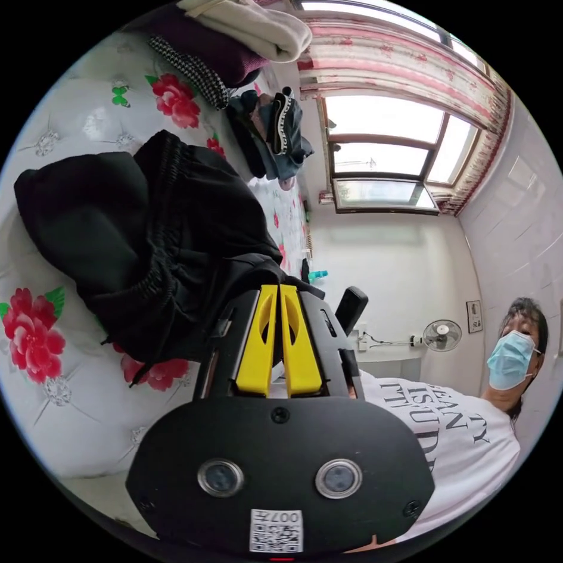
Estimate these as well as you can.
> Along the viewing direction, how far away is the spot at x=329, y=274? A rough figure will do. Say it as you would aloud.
two hundred thirty-four centimetres
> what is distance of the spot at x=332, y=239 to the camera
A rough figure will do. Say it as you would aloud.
two hundred forty-eight centimetres
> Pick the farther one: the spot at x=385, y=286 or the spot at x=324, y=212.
the spot at x=324, y=212
